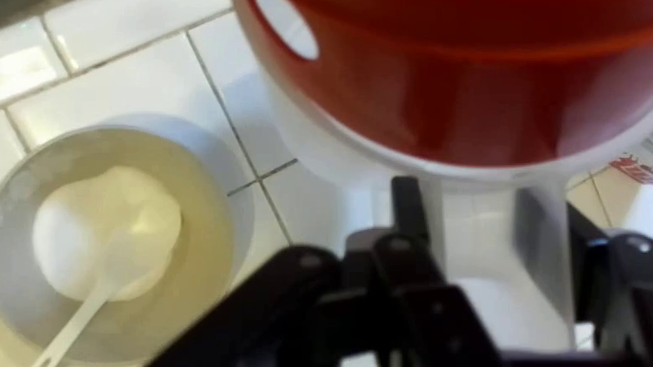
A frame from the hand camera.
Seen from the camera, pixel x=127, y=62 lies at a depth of 373 millimeters.
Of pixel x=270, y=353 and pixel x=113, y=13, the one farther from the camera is pixel x=113, y=13.
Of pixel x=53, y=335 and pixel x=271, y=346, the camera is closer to pixel x=271, y=346.
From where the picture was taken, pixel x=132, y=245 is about 362 millimeters away.
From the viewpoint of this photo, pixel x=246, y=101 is 391 millimeters away.
